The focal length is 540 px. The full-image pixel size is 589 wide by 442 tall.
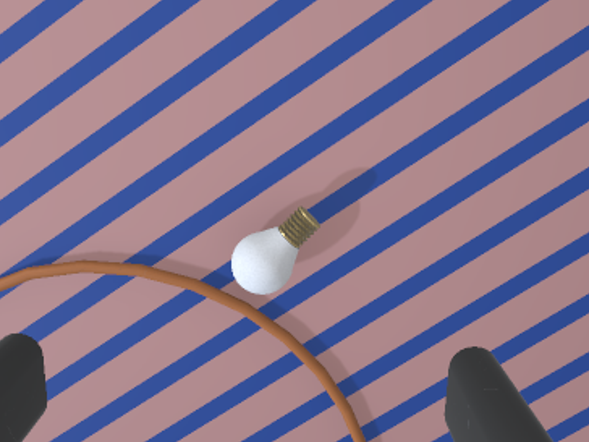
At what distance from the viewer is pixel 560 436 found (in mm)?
251

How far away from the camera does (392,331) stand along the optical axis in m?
0.235

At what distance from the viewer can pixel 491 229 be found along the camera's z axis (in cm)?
22.4

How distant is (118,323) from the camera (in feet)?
0.756

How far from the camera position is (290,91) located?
0.207 m

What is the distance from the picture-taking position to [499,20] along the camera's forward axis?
0.202 meters

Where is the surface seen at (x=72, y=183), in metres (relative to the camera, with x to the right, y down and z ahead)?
(-0.090, -0.015, 0.214)

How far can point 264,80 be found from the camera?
205mm

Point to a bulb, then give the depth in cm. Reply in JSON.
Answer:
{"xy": [272, 253], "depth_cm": 20.2}

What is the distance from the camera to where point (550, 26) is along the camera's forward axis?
0.203m

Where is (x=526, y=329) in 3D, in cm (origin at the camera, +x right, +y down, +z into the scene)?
(9.9, 4.6, 23.6)
